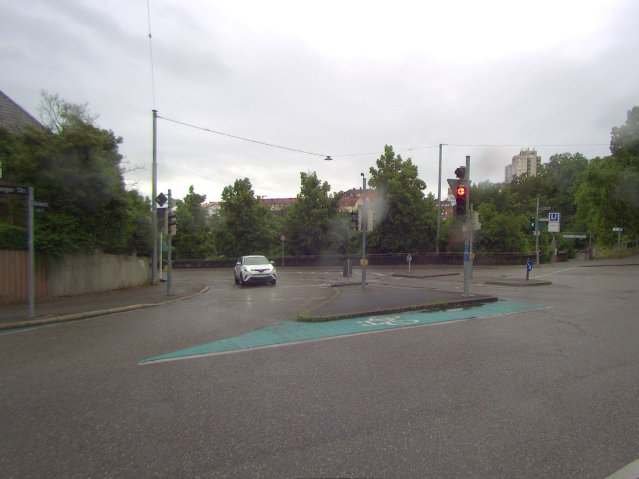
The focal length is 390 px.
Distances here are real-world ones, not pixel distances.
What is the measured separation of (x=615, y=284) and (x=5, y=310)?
18299 mm

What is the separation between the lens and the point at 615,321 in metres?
7.22

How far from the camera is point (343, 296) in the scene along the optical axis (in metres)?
11.3

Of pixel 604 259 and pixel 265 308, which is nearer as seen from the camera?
pixel 265 308

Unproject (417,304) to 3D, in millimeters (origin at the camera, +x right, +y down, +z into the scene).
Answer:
(2422, 1547, 9538)

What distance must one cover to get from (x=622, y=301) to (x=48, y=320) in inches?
549

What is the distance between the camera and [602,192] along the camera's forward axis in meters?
31.6

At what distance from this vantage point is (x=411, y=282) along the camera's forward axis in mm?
16825

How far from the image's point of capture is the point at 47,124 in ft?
43.9

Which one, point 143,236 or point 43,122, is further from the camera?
point 143,236

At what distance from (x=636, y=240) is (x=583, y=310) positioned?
29.6m

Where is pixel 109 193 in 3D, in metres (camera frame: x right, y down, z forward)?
(-8.13, -1.70, 15.84)

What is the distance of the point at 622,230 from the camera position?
97.0 ft

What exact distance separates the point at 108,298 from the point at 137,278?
22.5 feet

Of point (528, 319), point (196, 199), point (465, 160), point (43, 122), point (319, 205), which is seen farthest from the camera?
point (196, 199)

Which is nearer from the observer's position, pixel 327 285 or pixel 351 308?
pixel 351 308

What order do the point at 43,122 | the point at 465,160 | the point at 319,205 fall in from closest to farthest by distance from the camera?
the point at 465,160
the point at 43,122
the point at 319,205

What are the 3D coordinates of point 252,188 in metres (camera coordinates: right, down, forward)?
(-7.73, -5.73, 46.54)

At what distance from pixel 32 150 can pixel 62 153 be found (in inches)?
53.5

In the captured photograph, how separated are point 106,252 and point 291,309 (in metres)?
10.5

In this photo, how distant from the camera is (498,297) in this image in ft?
36.2

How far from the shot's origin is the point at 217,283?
21.2 meters

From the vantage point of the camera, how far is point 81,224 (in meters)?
14.9
